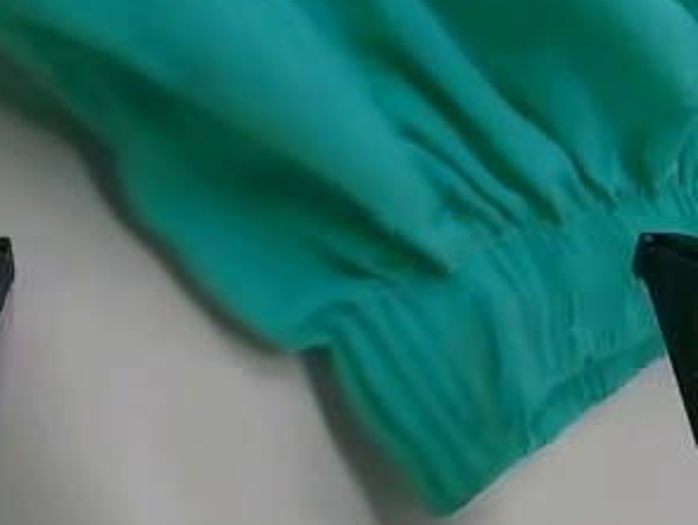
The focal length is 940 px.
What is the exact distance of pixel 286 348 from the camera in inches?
4.57

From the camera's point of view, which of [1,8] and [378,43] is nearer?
[1,8]

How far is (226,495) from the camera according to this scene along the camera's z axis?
112 millimetres

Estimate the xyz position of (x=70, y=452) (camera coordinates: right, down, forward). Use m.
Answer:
(-0.030, 0.020, 0.100)

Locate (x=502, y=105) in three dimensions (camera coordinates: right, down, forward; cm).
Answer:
(2.1, -2.2, 13.2)

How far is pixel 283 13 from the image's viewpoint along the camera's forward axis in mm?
107

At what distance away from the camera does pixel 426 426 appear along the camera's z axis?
0.402 ft

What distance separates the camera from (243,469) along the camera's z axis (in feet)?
0.37

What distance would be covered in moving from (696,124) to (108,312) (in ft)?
0.31

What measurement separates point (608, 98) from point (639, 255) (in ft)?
0.14

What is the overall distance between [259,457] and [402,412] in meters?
0.02

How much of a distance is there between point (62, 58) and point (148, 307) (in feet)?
0.10

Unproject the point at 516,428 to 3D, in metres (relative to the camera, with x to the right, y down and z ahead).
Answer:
(0.022, 0.022, 0.131)

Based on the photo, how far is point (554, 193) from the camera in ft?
0.44

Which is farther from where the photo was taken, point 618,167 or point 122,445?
point 618,167

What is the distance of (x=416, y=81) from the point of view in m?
0.12

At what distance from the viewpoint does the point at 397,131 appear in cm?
12.2

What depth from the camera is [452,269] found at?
124mm
